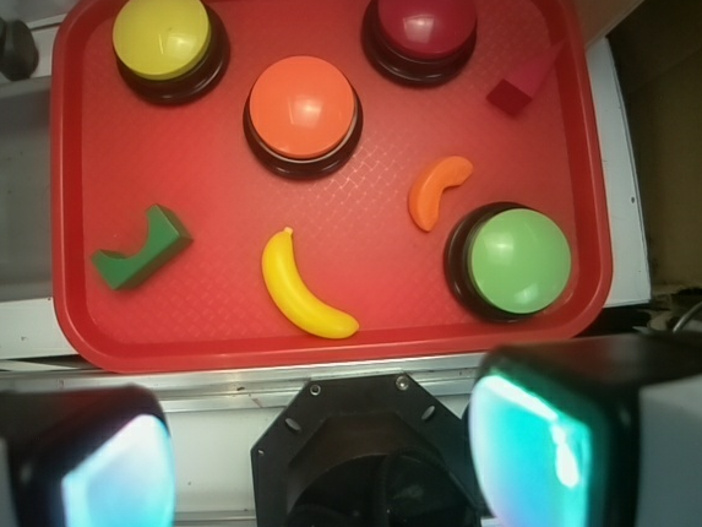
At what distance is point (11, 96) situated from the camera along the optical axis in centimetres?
28.9

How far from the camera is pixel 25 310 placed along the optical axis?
283 mm

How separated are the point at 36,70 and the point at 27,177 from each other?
87 mm

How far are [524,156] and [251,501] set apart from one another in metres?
0.330

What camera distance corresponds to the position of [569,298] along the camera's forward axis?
296 mm

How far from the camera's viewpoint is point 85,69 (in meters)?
0.284

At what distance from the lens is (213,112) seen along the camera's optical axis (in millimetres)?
289

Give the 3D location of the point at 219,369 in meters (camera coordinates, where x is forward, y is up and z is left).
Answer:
(0.274, -0.074, 0.091)

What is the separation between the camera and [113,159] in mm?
284

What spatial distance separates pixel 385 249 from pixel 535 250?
0.320ft

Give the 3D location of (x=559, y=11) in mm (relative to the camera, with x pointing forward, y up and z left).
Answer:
(295, 189, -157)

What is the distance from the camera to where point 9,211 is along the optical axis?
28.6cm

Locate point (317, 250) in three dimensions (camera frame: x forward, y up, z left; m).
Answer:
(0.288, 0.009, 0.023)

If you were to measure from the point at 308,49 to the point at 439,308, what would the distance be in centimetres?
21.3

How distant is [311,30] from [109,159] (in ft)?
0.589

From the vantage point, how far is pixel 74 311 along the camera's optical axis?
267 millimetres

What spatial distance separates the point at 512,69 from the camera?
0.305 metres

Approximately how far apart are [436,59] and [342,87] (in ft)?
0.227
